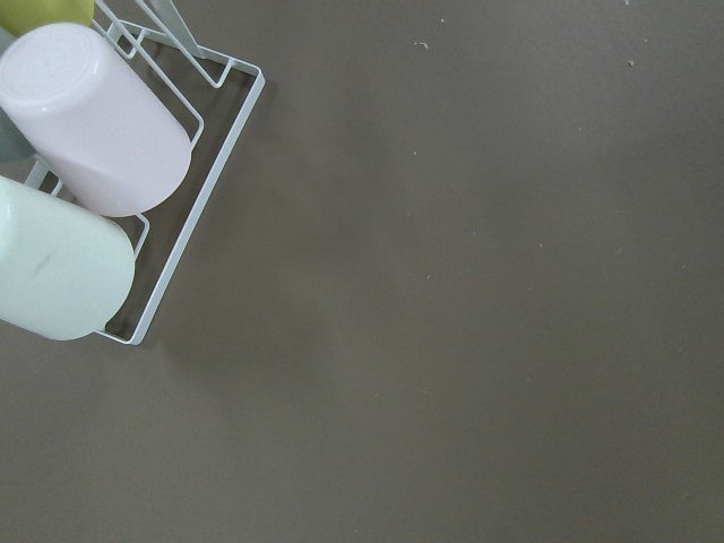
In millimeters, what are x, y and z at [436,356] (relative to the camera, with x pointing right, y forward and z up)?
(52, 371, -58)

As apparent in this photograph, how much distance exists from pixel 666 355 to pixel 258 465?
0.293m

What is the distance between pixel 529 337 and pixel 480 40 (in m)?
0.236

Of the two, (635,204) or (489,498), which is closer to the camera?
(489,498)

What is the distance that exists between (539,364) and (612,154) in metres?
0.168

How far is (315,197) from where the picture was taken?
0.398 m

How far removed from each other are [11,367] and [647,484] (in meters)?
0.454

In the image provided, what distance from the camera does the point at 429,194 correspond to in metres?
0.394

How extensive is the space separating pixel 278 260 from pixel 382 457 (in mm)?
158

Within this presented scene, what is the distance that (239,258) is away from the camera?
1.286 feet

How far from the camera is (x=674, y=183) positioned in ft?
1.269

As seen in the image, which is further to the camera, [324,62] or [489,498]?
[324,62]

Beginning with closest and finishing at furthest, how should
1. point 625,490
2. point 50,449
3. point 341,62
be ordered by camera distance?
point 625,490, point 50,449, point 341,62

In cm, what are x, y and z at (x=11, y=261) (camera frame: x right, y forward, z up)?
(-15.8, 23.7, 0.6)

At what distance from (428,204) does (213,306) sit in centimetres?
17.6

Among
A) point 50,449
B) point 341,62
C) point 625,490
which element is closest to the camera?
point 625,490

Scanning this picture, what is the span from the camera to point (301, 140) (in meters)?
0.408

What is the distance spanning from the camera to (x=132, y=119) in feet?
0.885

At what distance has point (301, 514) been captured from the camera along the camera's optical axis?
35.6 centimetres

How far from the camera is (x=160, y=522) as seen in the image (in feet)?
1.177

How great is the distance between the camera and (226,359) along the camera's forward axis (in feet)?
1.240

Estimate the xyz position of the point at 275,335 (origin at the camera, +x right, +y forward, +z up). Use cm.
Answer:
(-6.3, 38.0, -4.4)

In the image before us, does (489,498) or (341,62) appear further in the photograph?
(341,62)
